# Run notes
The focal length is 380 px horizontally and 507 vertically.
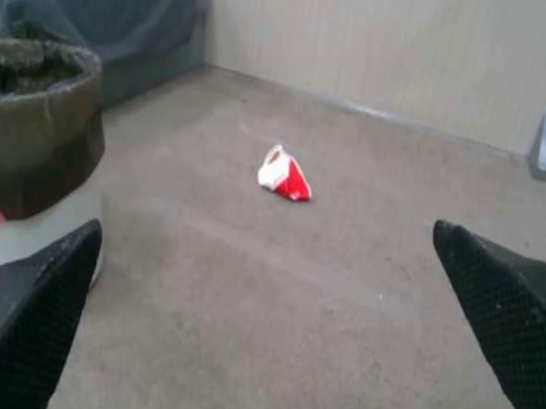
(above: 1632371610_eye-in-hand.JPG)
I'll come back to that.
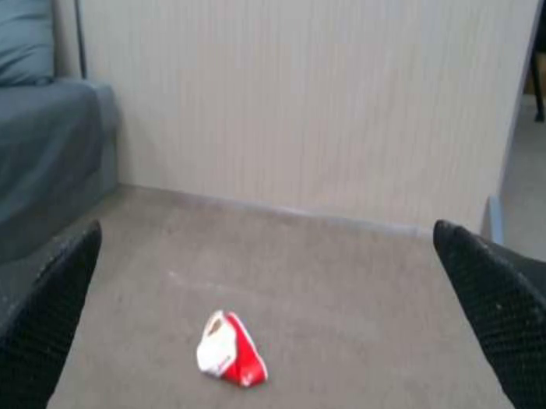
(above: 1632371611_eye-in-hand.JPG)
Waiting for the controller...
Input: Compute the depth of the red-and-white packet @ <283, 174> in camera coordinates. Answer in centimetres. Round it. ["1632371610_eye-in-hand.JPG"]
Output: roughly 93 centimeters
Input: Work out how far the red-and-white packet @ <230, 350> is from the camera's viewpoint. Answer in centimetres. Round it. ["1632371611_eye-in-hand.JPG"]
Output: roughly 70 centimeters
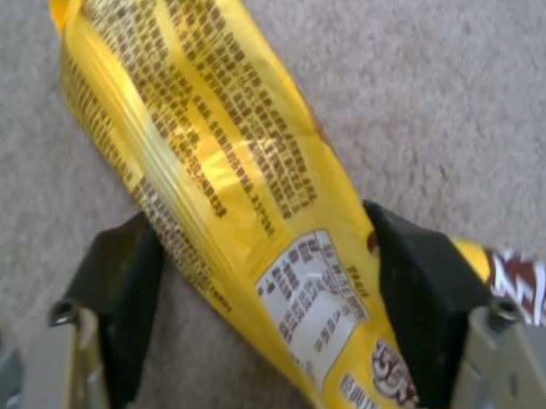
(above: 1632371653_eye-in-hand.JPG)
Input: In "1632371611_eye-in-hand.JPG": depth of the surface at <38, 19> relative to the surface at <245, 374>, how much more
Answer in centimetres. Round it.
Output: roughly 49 centimeters
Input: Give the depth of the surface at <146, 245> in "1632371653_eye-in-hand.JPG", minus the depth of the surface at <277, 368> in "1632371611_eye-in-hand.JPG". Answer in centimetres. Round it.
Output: -62 centimeters
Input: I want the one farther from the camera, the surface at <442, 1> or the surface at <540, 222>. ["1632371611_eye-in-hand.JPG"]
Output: the surface at <540, 222>
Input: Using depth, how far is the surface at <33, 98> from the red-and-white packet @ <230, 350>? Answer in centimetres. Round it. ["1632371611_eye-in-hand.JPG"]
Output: roughly 79 centimeters
